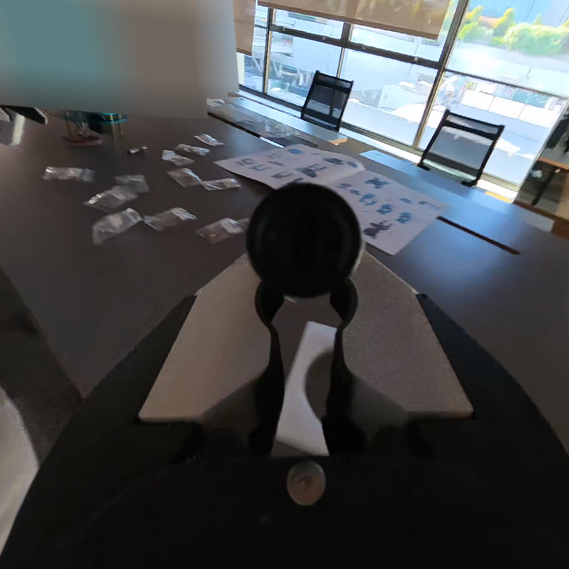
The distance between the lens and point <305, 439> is 249 millimetres.
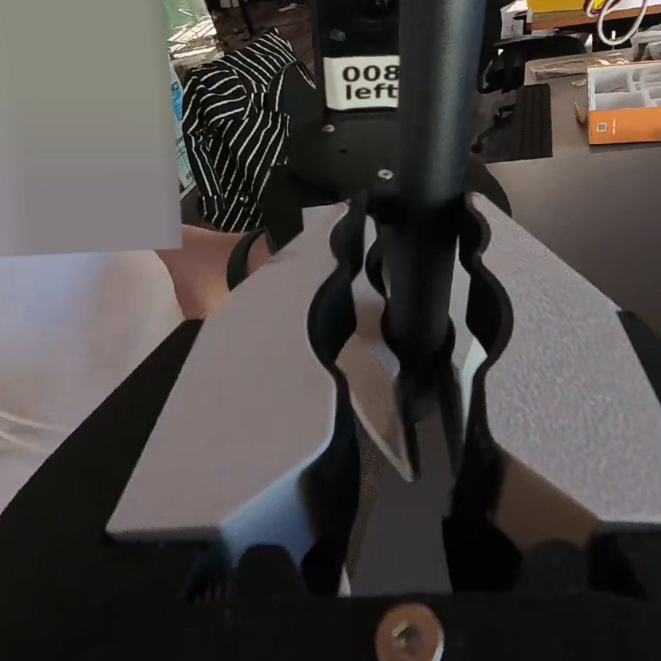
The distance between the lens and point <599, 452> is 70 millimetres.
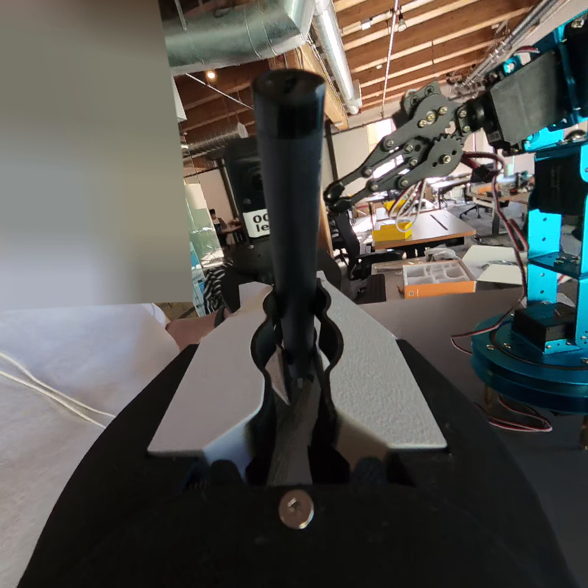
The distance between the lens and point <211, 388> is 77 millimetres.
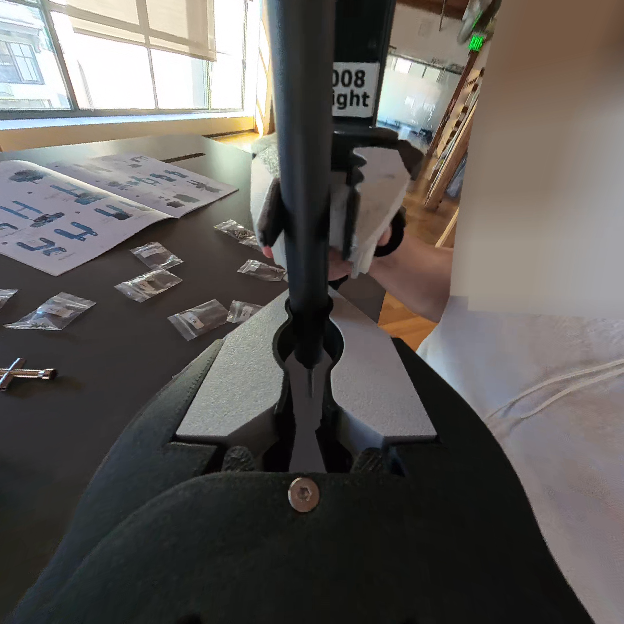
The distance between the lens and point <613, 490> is 128 millimetres.
